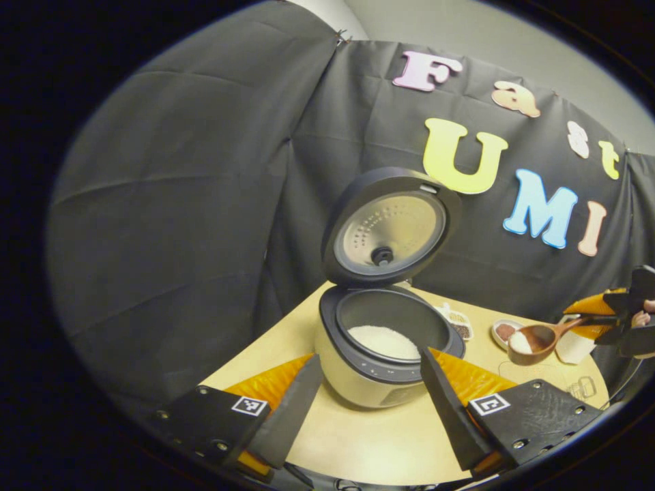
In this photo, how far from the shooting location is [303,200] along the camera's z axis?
0.936m

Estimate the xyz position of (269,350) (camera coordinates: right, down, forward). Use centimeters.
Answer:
(-15.0, 27.7, 45.6)

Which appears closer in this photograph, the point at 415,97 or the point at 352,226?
the point at 352,226

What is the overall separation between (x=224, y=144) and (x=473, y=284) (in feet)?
3.863

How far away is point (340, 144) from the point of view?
832mm

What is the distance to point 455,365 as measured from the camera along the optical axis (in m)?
0.094

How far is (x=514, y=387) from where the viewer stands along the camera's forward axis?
4.8cm

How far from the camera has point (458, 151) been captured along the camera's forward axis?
2.241 feet

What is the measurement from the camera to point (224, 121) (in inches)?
22.75

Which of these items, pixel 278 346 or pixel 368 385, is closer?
pixel 368 385

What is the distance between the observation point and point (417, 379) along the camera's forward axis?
237 millimetres

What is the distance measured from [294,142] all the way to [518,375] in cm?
130.9

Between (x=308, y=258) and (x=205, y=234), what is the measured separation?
480 millimetres

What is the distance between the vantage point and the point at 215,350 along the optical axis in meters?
0.787

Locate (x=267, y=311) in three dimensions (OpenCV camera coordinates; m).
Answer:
(-0.330, 0.387, 1.085)

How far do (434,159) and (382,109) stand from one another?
343mm

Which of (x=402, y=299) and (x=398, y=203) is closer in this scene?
(x=398, y=203)

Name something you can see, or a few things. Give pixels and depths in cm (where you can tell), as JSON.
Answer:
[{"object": "spoon", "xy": [537, 339]}, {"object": "cooker", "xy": [381, 344], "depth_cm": 42.4}, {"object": "worktop", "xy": [370, 436]}]
